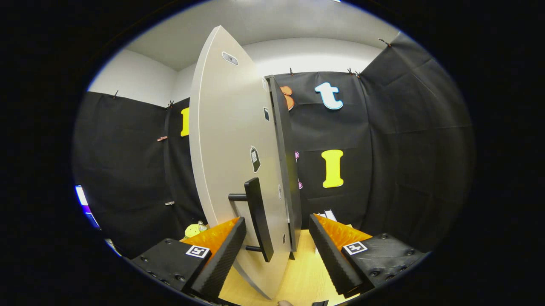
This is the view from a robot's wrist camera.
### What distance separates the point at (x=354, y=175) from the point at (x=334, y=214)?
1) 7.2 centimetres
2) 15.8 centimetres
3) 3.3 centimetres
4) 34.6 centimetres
4

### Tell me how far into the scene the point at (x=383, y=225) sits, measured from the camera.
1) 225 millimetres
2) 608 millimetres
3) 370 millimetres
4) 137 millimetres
2

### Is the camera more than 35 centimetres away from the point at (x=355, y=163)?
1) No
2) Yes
2

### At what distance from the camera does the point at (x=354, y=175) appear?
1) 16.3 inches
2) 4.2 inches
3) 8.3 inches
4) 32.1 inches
4

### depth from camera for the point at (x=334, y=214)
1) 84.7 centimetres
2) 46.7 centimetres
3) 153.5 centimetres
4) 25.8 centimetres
1

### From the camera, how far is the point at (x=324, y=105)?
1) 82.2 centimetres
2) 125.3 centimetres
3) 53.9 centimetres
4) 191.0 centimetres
1

